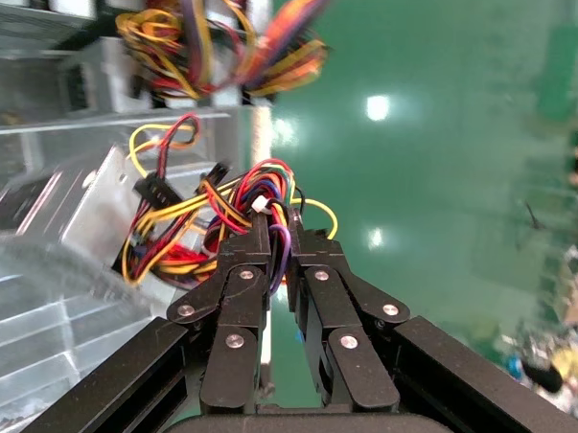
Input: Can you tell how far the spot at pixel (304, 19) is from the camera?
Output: 40.6cm
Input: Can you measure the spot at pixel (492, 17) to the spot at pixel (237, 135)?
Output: 92.4cm
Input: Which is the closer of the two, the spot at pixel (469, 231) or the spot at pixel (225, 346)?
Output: the spot at pixel (225, 346)
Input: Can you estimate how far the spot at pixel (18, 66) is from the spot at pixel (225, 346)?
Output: 43.8cm
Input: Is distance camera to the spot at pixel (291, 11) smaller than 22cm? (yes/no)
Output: no
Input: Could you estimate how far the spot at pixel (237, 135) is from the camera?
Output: 60.0cm
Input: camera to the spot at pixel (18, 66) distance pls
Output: 39.4cm
